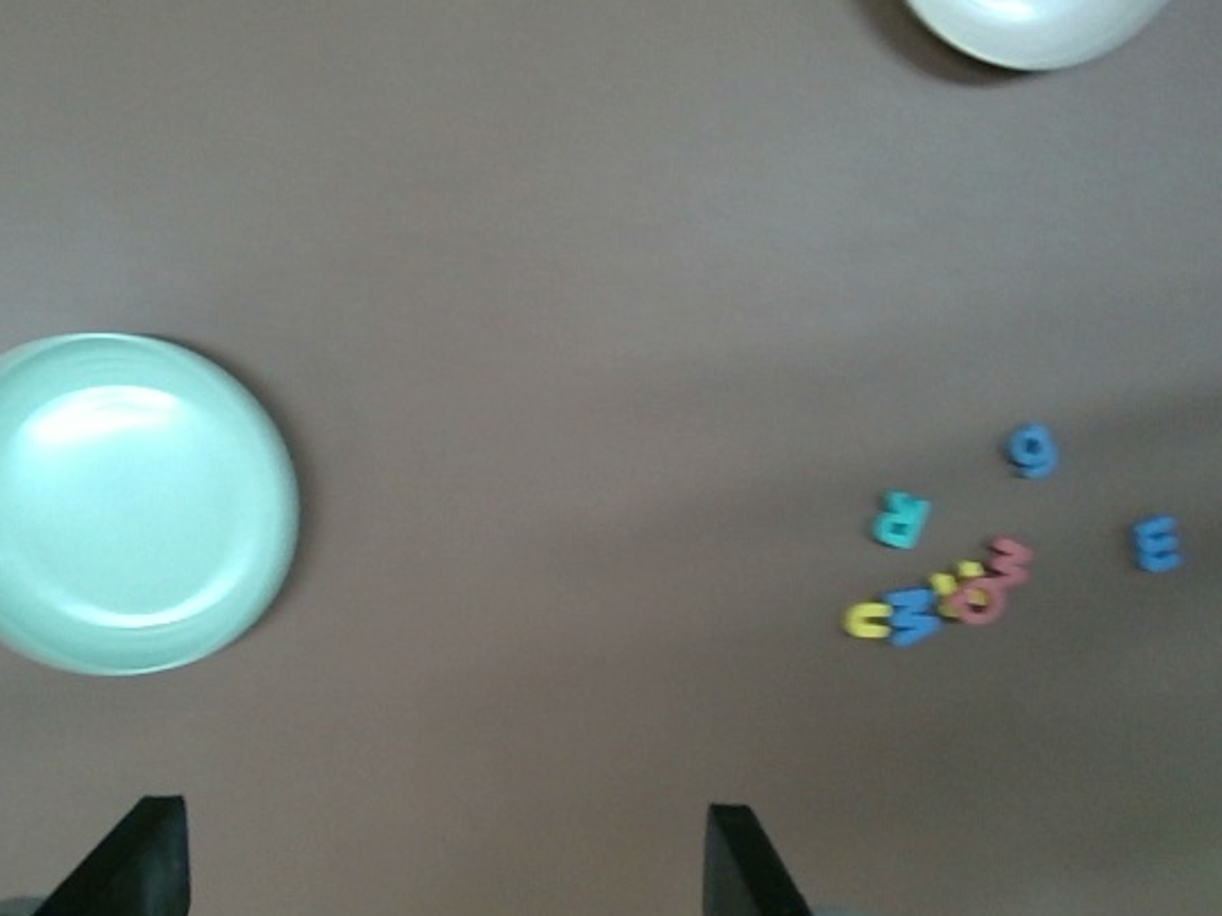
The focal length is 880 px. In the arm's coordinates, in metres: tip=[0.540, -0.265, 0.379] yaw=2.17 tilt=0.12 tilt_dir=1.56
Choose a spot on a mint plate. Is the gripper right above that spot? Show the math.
Mint plate: at (107, 499)
Spot straight below the gripper: (425, 520)
Offset right in the picture ≈ -0.188 m
Offset up in the picture ≈ 0.019 m
Picture right, in the arm's axes = (cos(yaw), sin(yaw)) = (cos(2.17), sin(2.17)) = (-0.564, 0.826)
Picture up, in the arm's axes = (-sin(yaw), cos(yaw)) = (-0.826, -0.564)
Move = offset right × picture right + offset up × picture up = -0.188 × (-0.564, 0.826) + 0.019 × (-0.826, -0.564) = (0.090, -0.166) m
Target = tip + move = (0.540, -0.265) + (0.090, -0.166) = (0.630, -0.431) m
Length of the move = √(0.090² + (-0.166)²) = 0.189 m
Lined up (within 0.02 m)? 0.189 ≥ 0.02, so no
